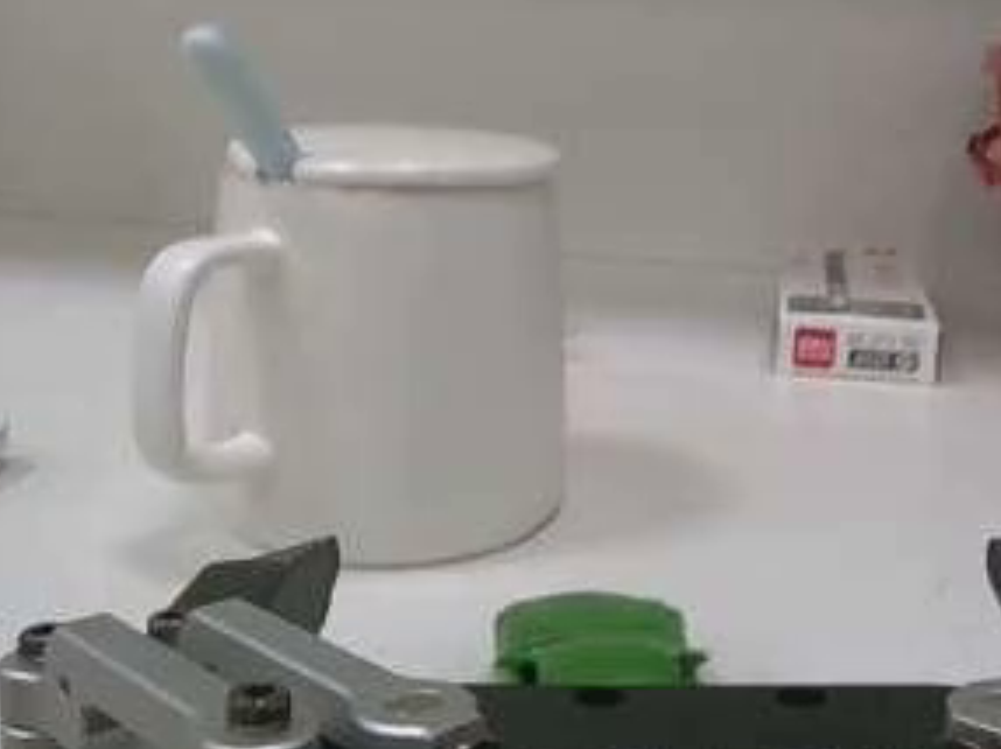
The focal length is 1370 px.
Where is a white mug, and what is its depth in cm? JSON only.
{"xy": [386, 327], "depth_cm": 31.0}
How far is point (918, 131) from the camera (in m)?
0.651
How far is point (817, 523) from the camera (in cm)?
35.7
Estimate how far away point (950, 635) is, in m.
0.298
